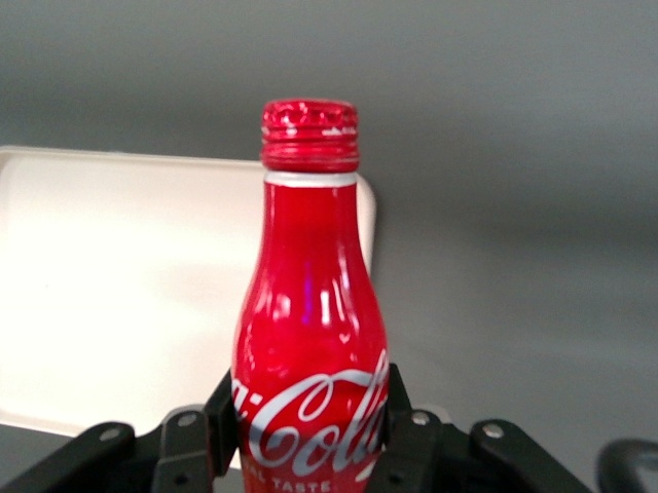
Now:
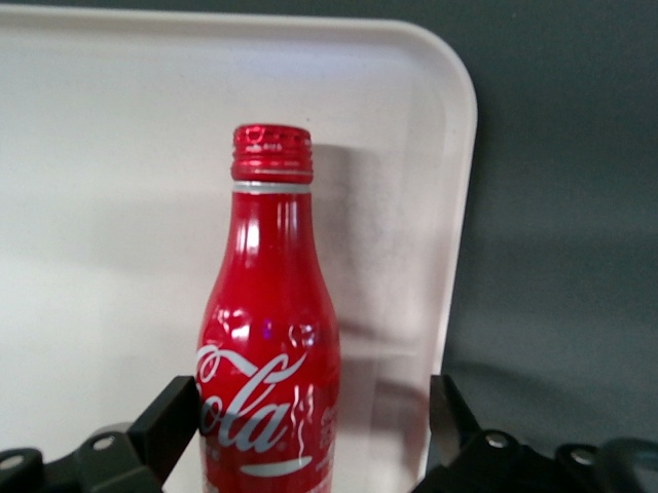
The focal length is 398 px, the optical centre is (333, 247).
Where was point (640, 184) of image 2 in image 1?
[458, 239]
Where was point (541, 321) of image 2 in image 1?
[416, 309]
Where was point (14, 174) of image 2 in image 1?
[144, 235]
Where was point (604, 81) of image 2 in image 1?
[438, 191]
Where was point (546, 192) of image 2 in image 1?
[415, 243]
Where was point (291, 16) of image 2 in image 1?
hidden
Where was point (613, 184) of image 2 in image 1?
[446, 239]
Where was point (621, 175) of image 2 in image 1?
[450, 235]
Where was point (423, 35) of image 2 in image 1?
hidden
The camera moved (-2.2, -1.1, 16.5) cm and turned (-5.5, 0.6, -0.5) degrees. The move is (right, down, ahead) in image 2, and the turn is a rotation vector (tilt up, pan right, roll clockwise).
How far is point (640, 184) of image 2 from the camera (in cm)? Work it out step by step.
Match in image 1: (458, 239)
Lens distortion: small
Corrected for the turn = (458, 239) rotated by (5.5, -0.6, 0.5) degrees = (454, 202)
Disparity in x = 454 - 640 = -186 px
Pixels from centre = 454 - 333 = 121 px
Depth = (focal length · move right - pixels from centre · move ahead) / disparity = (398 · (-2.2) - 121 · 16.5) / (-186) = (-875.6 - 1996.5) / (-186) = -2872.1 / (-186) = 15.4 cm
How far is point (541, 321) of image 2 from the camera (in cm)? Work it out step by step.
Match in image 1: (416, 309)
Lens distortion: small
Corrected for the turn = (416, 309) rotated by (5.5, -0.6, 0.5) degrees = (410, 271)
Disparity in x = 410 - 541 = -131 px
Pixels from centre = 410 - 333 = 77 px
Depth = (focal length · move right - pixels from centre · move ahead) / disparity = (398 · (-2.2) - 77 · 16.5) / (-131) = (-875.6 - 1270.5) / (-131) = -2146.1 / (-131) = 16.4 cm
